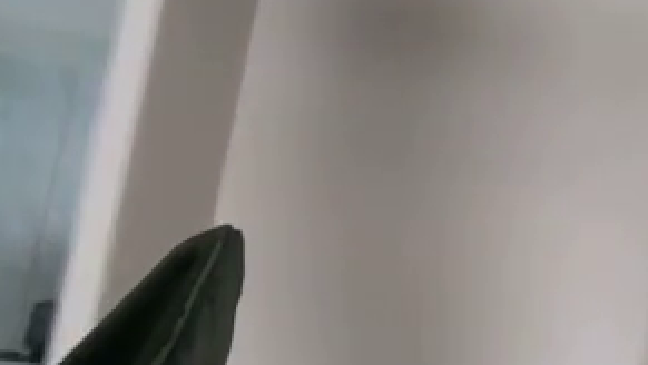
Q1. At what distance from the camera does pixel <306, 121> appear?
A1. Maybe 49.3 centimetres.

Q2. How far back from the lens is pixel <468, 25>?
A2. That's 48.6 centimetres.

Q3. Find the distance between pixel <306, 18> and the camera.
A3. Pixel <306, 18> sits about 49.6 centimetres away.

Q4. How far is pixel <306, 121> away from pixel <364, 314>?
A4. Estimated: 13.2 centimetres.

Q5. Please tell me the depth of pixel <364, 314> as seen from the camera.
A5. 47.1 centimetres.

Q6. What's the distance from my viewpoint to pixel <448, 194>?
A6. Around 47.9 centimetres.

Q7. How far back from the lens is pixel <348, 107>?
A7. Somewhere near 49.4 centimetres.

